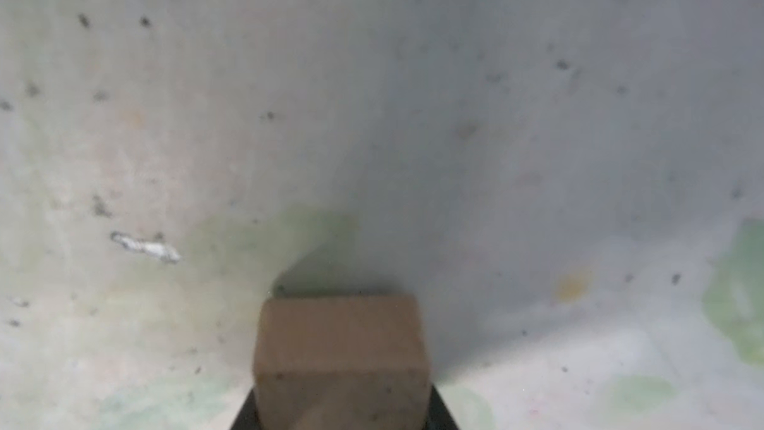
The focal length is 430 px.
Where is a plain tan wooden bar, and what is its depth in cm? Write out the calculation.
Location: (342, 356)
Edge pixels: (258, 409), (426, 409)
Size in the image = 426 - 258 = 168 px
Physical size ~ 2.9 cm
Depth = focal length * physical size / size in the image = 430 * 2.9 / 168 = 7.4 cm
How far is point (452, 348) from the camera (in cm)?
9.2
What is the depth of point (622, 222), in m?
0.08
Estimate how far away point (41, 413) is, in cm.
9.8
